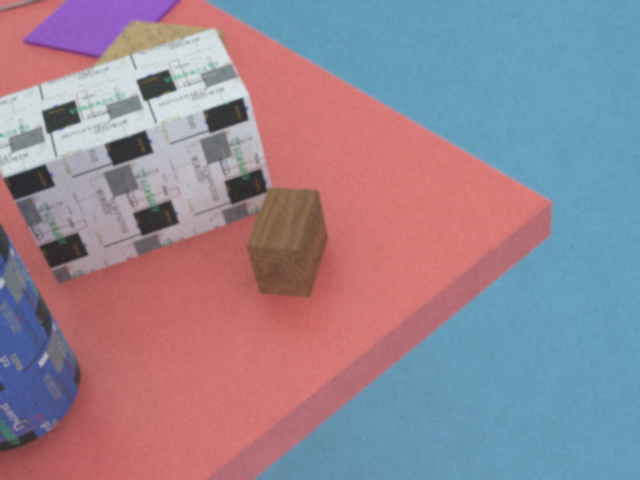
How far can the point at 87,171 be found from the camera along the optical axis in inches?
18.53

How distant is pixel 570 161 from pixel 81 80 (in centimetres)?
104.3

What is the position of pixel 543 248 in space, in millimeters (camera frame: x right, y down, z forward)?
(310, 12, 1304)

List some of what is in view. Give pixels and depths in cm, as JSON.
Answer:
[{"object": "block", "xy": [288, 242], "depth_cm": 45.9}]

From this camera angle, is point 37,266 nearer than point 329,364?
No

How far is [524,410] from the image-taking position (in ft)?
3.71

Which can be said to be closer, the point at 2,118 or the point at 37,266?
the point at 2,118

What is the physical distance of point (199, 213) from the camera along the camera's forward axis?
513 millimetres

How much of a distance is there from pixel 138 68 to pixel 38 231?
0.10 metres

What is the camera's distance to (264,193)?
0.52 m

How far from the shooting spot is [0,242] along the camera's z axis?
386 millimetres

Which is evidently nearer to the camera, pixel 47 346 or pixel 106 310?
pixel 47 346

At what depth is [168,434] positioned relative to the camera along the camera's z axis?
435 mm

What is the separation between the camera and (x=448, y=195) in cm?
51.6

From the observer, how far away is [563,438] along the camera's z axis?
1.10 meters

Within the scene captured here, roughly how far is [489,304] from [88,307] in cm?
83.0

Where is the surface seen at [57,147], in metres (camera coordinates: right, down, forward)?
(-0.130, -0.046, 0.466)
